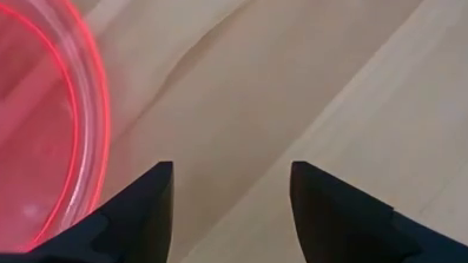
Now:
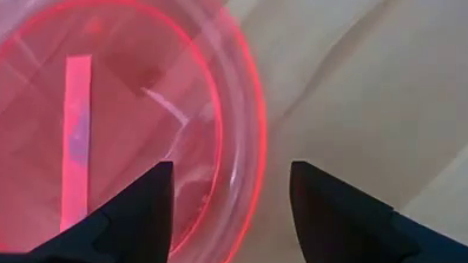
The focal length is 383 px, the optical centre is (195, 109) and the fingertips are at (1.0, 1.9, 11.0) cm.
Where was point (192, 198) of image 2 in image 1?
[41, 208]
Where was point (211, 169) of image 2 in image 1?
[64, 175]
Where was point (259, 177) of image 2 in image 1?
[99, 185]
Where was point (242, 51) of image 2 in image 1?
[95, 62]
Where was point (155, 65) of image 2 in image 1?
[16, 69]
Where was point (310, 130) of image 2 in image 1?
[161, 133]
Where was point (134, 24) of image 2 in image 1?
[0, 28]
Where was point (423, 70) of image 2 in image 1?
[258, 79]
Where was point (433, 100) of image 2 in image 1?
[264, 107]
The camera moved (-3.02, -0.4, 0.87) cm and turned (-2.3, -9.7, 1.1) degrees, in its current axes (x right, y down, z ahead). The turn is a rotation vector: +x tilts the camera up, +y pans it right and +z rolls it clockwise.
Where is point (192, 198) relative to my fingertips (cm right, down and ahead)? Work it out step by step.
In image 1: (41, 208)
Lens distortion: small
Corrected for the turn = (41, 208) rotated by (2.3, 9.7, -1.1) degrees = (115, 189)
Disparity in x = 115 − 192 = -77 px
Pixels from centre = 115 − 195 = -80 px
Depth = (focal length × move right − pixels from centre × move ahead) / disparity = (383 × (-3.02) − (-80) × 0.87) / (-77) = (-1156.66 − (-69.6)) / (-77) = -1087.06 / (-77) = 14.1 cm
Right of the camera = (x − centre x) × depth / focal length = (192 − 195) × 14.1 / 383 = -0.1 cm
Down from the camera = (y − centre y) × depth / focal length = (198 − 109) × 14.1 / 383 = 3.3 cm
Offset = (right, down, depth) − fingertips = (-0.1, 3.3, 14.1) − (1.0, 1.9, 11.0) = (-1.1, 1.4, 3.1) cm
Between the fingers? no
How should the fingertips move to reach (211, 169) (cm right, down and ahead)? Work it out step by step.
In image 1: (64, 175)
Lens distortion: small
Corrected for the turn = (64, 175) rotated by (2.3, 9.7, -1.1) degrees = (135, 159)
Disparity in x = 135 − 211 = -76 px
Pixels from centre = 135 − 195 = -60 px
Depth = (focal length × move right − pixels from centre × move ahead) / disparity = (383 × (-3.02) − (-60) × 0.87) / (-76) = (-1156.66 − (-52.2)) / (-76) = -1104.46 / (-76) = 14.5 cm
Right of the camera = (x − centre x) × depth / focal length = (211 − 195) × 14.5 / 383 = 0.6 cm
Down from the camera = (y − centre y) × depth / focal length = (169 − 109) × 14.5 / 383 = 2.3 cm
Offset = (right, down, depth) − fingertips = (0.6, 2.3, 14.5) − (1.0, 1.9, 11.0) = (-0.4, 0.4, 3.5) cm
Between the fingers? no
